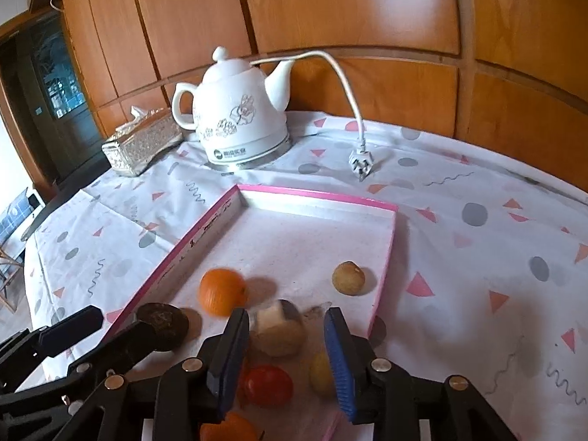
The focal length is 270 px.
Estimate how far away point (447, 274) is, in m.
0.206
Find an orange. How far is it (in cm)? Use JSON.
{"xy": [223, 288], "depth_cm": 19.6}
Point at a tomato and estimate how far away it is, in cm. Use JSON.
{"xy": [268, 387], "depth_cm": 14.5}
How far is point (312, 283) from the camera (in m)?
0.222
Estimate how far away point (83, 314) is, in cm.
13.7
